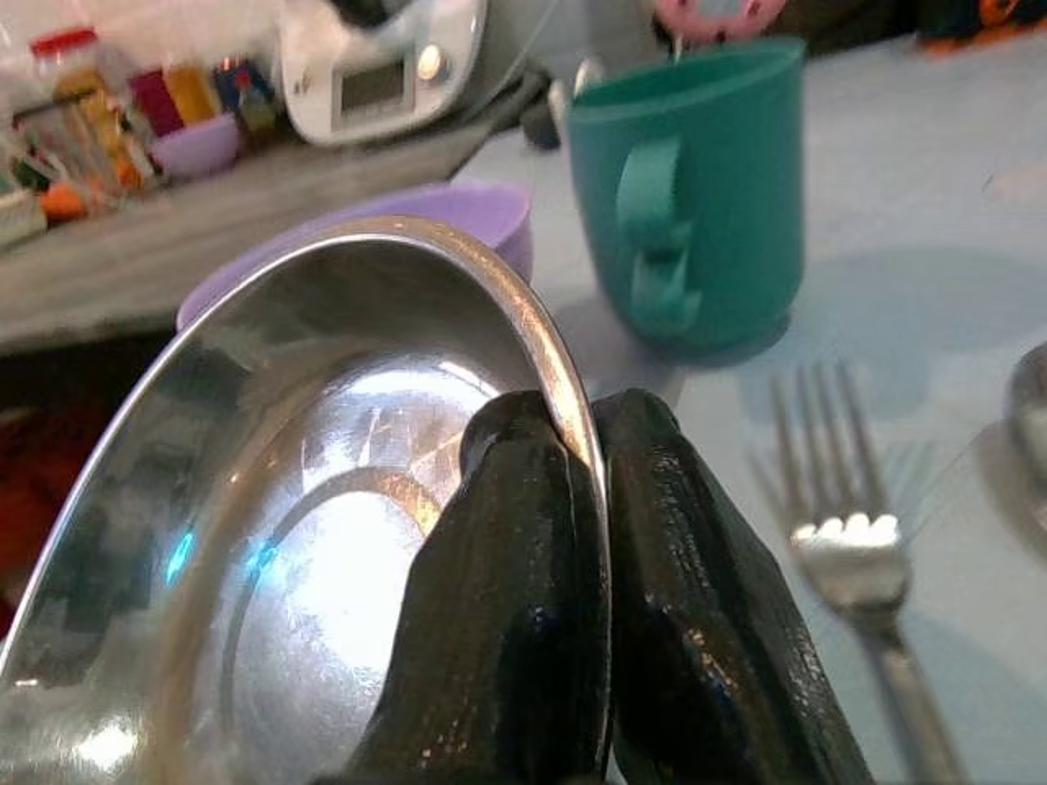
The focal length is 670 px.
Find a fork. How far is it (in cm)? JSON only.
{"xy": [844, 540], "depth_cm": 15.5}
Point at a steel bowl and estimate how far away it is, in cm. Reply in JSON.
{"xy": [202, 638], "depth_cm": 16.4}
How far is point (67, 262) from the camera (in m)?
0.721
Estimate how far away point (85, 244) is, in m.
0.780
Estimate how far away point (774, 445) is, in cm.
19.0
